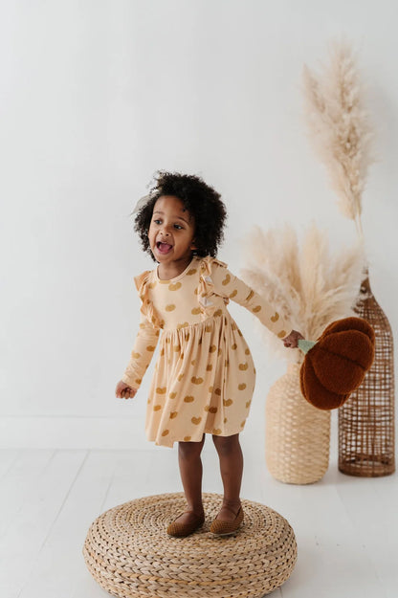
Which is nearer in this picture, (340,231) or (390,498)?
(390,498)

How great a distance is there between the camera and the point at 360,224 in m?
2.32

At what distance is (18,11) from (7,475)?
1586 mm

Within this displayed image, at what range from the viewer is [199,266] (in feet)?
5.29

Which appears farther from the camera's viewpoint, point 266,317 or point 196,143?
point 196,143

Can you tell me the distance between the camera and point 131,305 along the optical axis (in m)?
2.54

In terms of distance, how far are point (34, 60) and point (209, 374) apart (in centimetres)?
147

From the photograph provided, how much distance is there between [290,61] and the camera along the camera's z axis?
2436mm

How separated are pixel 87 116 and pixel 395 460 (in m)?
1.62

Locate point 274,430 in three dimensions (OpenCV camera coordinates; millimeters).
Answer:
(242, 423, 2264)

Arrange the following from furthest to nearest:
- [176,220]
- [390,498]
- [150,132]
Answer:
[150,132] → [390,498] → [176,220]

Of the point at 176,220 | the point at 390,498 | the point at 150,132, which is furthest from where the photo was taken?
the point at 150,132

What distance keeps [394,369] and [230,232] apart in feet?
2.51

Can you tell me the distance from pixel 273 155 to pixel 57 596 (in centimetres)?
161

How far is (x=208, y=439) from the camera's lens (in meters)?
2.58

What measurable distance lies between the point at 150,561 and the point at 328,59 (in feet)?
5.72

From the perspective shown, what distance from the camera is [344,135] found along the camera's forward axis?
225 centimetres

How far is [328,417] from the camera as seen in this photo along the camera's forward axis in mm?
2264

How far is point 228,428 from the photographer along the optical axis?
157 cm

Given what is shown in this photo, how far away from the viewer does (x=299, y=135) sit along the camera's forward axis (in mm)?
2455

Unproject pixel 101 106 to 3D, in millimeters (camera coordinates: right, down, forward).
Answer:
(-342, -677, 2473)

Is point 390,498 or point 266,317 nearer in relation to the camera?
point 266,317

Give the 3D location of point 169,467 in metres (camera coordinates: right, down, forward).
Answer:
(-0.10, 0.57, 2.38)
